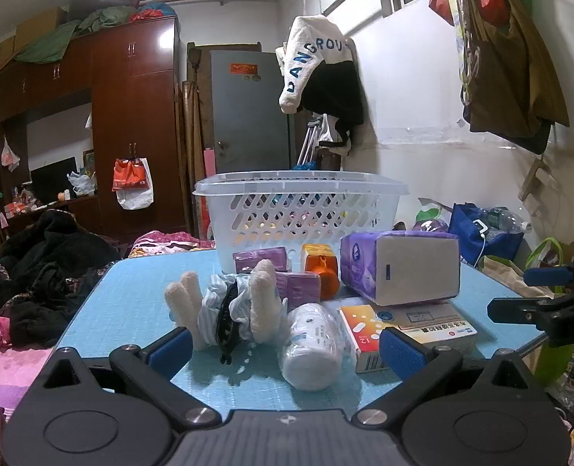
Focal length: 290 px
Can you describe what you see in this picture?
I see a blue table in a cluttered room, with a white plastic basket, several boxes and packs, a can-like item and a pale bundled object on it, and dark gripper parts at the front.
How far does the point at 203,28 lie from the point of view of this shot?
2.431 metres.
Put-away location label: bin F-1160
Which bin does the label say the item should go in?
The label says it should go in bin F-1160.
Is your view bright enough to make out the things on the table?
Yes, the scene is brightly lit and the things on the table are easy to make out.
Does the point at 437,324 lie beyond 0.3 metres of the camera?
No.
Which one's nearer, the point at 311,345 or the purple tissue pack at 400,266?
The point at 311,345.
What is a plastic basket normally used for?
It is normally used to hold, carry or store things.
